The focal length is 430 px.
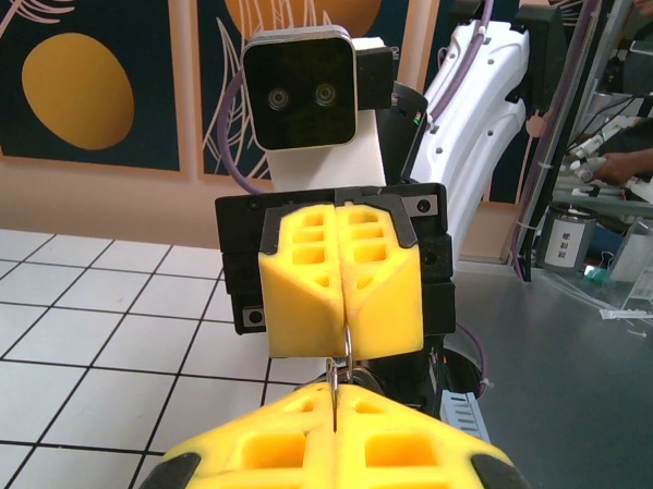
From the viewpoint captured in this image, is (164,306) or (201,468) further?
(164,306)

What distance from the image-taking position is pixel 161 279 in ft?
2.118

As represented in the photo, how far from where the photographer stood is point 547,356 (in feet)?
1.864

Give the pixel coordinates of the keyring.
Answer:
(349, 341)

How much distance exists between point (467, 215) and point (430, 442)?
1.259 ft

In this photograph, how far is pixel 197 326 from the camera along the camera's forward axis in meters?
0.560

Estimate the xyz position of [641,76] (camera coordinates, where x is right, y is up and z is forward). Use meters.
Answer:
(0.447, 0.238, 0.611)

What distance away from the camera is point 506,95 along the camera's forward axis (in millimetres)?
392

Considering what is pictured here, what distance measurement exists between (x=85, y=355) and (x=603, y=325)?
0.713m

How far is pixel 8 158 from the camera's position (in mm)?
745

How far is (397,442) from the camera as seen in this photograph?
0.236 ft

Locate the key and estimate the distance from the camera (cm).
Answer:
(335, 406), 7.9 cm

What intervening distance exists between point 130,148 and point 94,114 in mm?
75

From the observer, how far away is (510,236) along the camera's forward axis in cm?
77.4

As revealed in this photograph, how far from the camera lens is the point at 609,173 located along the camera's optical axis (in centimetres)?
116.2

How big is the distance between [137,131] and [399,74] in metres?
0.437

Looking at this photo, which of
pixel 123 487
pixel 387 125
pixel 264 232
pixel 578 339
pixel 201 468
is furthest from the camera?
pixel 578 339

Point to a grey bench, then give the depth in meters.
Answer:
[589,357], 0.574 meters

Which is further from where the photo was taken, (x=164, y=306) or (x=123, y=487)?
(x=164, y=306)

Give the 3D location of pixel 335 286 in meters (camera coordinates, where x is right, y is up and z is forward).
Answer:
(0.002, -0.011, 0.115)
